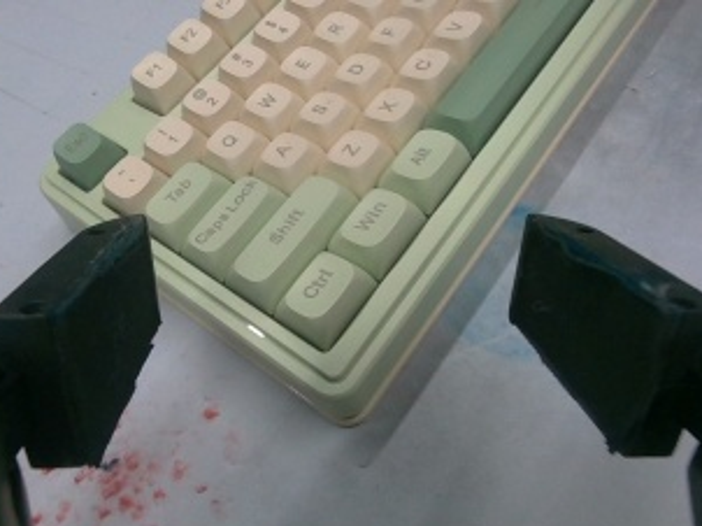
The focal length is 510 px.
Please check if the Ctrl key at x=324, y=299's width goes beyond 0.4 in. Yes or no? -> Yes.
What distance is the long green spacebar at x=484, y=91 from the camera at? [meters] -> About 0.145 m.
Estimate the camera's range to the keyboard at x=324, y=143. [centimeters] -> About 15.3 cm.
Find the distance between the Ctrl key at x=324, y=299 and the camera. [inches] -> About 4.9 in.
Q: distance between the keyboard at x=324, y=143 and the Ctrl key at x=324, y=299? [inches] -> About 2.1 in.
